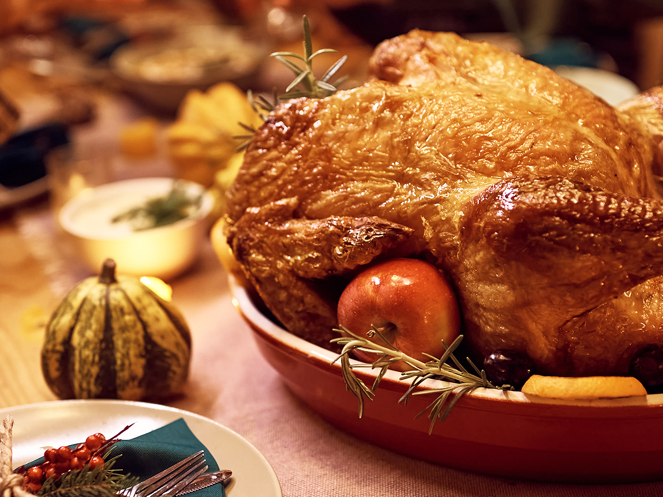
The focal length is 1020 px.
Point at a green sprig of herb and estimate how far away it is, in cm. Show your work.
Pixel: (412, 376)
Edge pixels: (339, 356), (514, 390)
Size in the image = √((514 - 339)² + (390 - 356)²) = 178 px
True size ≈ 9.2 cm
Depth = focal length · true size / size in the image = 1020 · 9.2 / 178 = 52.7 cm
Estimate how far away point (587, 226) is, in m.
0.495
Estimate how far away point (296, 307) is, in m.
0.595
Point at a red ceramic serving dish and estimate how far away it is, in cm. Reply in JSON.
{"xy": [551, 421], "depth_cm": 51.0}
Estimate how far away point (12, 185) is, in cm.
102.5
